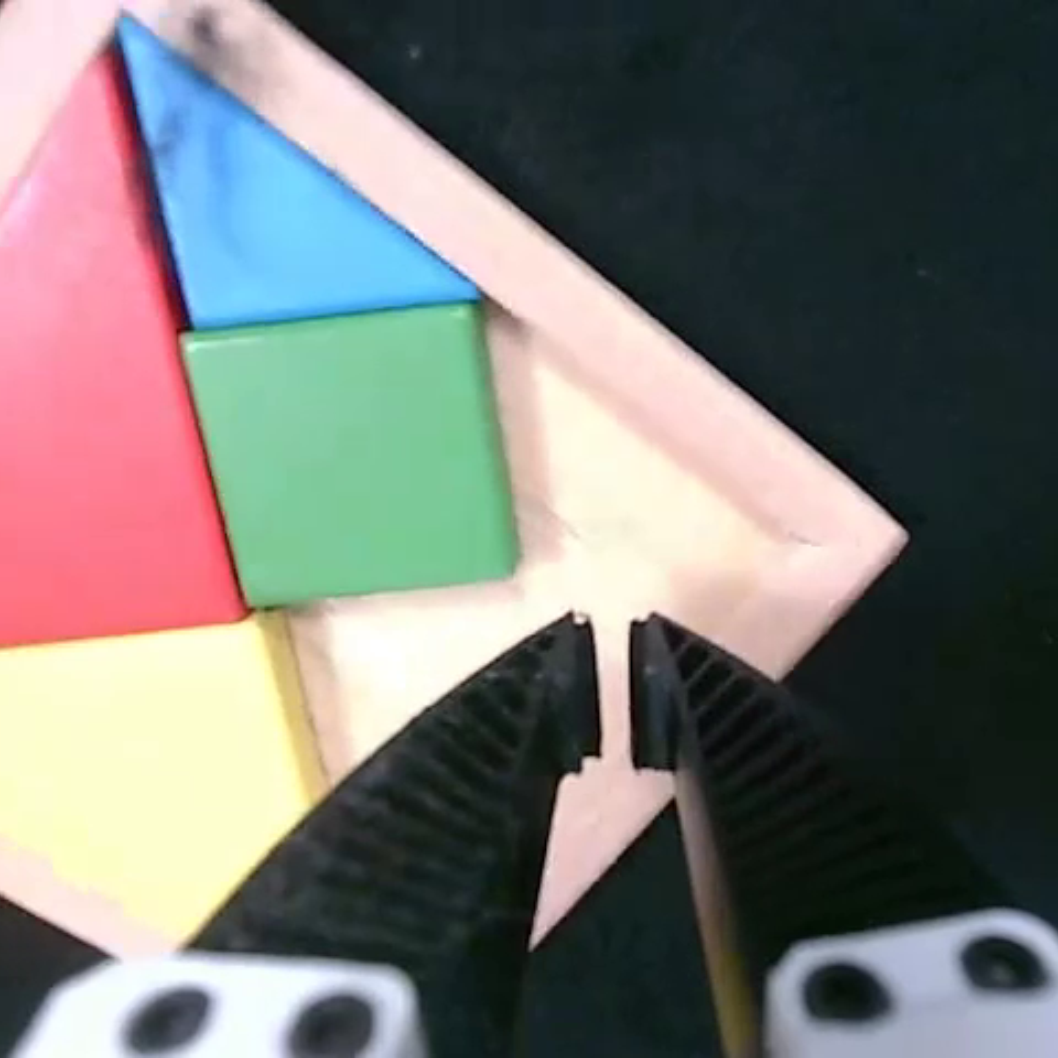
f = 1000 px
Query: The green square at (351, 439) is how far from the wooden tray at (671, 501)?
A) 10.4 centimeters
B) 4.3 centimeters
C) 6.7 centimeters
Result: B)
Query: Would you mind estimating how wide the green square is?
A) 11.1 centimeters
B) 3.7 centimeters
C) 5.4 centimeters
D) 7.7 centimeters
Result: B)
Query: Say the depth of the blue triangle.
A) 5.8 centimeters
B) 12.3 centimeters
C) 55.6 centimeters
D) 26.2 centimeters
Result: B)
